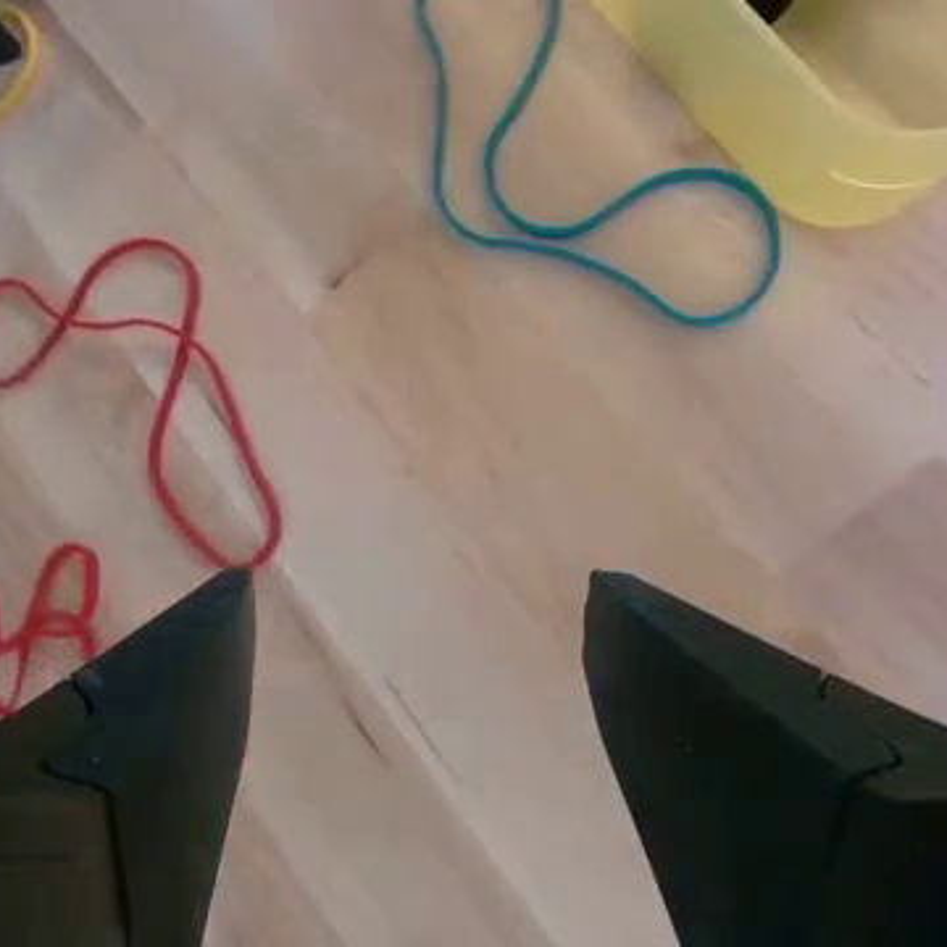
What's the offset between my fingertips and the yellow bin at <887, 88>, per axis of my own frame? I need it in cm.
right: 10.9 cm; up: 7.0 cm; forward: 11.2 cm
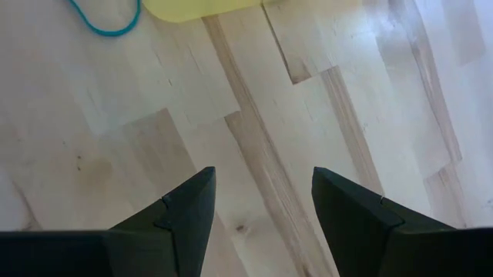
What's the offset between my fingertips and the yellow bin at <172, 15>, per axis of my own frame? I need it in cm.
left: 5.6 cm; up: 7.3 cm; forward: 7.6 cm
